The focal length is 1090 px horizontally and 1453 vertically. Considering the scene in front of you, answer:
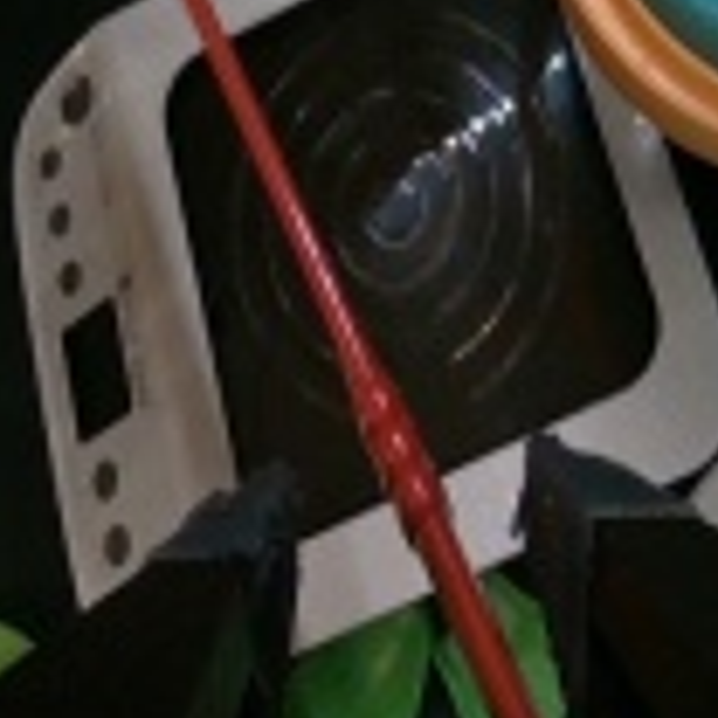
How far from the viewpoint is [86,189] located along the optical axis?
314 mm

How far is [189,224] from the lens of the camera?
0.30 m

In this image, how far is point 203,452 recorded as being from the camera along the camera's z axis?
0.937ft

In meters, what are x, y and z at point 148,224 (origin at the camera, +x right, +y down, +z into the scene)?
(-0.059, -0.028, 0.302)

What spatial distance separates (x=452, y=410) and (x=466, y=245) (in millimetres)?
34

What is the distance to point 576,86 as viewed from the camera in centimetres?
29.1

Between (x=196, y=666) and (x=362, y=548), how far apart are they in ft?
0.59

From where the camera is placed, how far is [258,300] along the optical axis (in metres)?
0.29

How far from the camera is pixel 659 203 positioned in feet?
0.91

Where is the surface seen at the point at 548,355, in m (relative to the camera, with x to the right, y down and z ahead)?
(0.048, -0.001, 0.274)

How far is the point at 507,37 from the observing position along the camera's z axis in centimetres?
29.7

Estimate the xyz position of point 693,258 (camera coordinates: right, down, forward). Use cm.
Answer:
(8.4, -1.9, 27.2)

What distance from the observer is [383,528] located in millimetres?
272

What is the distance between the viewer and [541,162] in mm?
287
